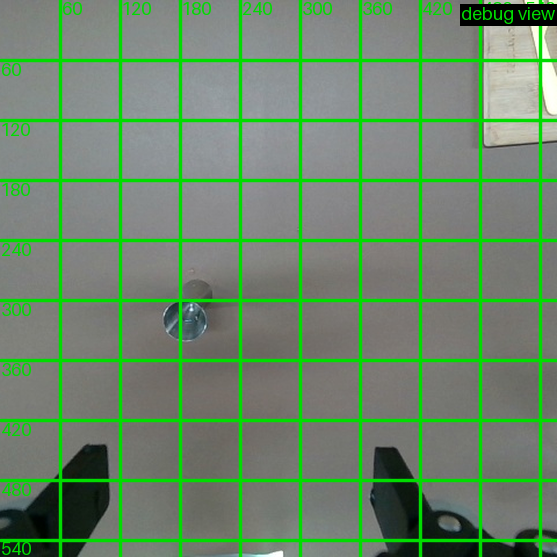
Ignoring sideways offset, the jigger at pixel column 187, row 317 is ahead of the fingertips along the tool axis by 34.3 centimeters.
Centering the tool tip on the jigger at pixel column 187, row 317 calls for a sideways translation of 8.6 centimeters to the left.
